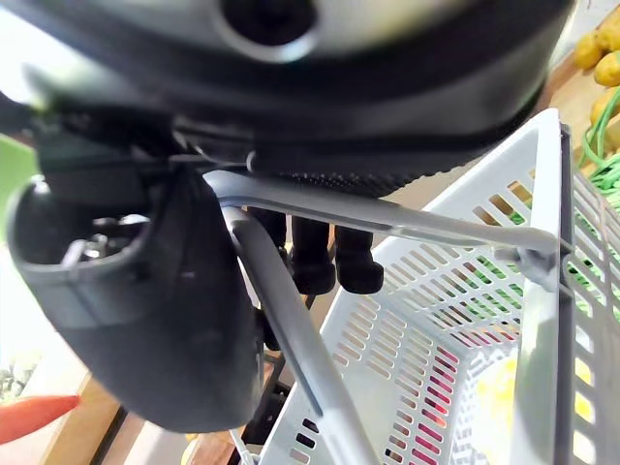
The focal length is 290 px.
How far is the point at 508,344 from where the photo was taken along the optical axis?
306 millimetres

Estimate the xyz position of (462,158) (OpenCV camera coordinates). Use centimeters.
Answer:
(3.2, -1.7, 6.4)

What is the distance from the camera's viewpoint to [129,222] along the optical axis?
0.050m

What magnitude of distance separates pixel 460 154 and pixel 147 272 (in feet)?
0.212

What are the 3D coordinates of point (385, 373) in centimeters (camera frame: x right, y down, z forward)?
(7.6, 15.0, 32.2)

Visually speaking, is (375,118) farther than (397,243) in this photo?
No

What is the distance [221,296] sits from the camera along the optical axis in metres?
0.065

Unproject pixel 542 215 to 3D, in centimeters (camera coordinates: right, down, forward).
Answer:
(11.5, -1.1, 14.9)

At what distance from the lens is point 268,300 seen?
0.261 ft

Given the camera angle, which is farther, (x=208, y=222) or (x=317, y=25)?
(x=208, y=222)

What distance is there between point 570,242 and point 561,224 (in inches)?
0.40

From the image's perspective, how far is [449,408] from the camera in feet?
1.031

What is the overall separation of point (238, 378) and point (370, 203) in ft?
0.191

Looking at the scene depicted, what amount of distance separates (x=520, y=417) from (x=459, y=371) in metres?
0.264

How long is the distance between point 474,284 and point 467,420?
0.468 ft

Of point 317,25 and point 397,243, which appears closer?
point 317,25

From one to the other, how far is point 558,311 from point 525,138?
0.146m

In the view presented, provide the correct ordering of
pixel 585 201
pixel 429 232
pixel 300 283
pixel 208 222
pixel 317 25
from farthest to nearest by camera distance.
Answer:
1. pixel 585 201
2. pixel 300 283
3. pixel 429 232
4. pixel 208 222
5. pixel 317 25

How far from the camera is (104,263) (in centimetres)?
4.5

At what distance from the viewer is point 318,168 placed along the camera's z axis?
61 mm

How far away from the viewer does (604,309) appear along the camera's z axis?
142mm

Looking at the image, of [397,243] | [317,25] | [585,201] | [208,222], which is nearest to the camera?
[317,25]

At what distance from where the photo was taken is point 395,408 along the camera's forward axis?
1.006ft
